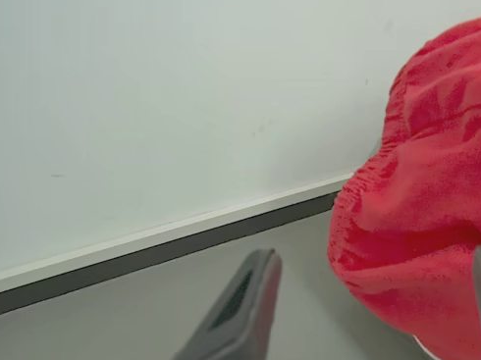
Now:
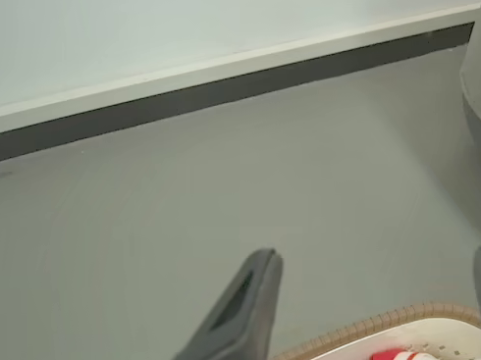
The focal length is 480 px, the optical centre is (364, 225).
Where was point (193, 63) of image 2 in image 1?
[120, 238]
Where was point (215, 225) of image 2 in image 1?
out of view
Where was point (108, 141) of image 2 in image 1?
[39, 310]
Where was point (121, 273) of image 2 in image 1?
out of view
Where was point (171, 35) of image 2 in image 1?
[100, 218]
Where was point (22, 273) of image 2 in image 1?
out of view
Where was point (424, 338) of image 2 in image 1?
out of view
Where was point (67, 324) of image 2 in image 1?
out of view
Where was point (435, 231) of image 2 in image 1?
out of view
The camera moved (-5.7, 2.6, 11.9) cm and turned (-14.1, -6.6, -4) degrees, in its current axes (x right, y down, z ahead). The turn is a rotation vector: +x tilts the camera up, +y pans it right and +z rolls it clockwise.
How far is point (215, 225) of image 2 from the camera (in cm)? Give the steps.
Same point in image 1: out of view, so can't triangulate
Depth ≈ 55.5 cm
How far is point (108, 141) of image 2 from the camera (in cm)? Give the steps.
Same point in image 1: (39, 310)
Lens distortion: too large to triangulate
Depth ≈ 61.2 cm
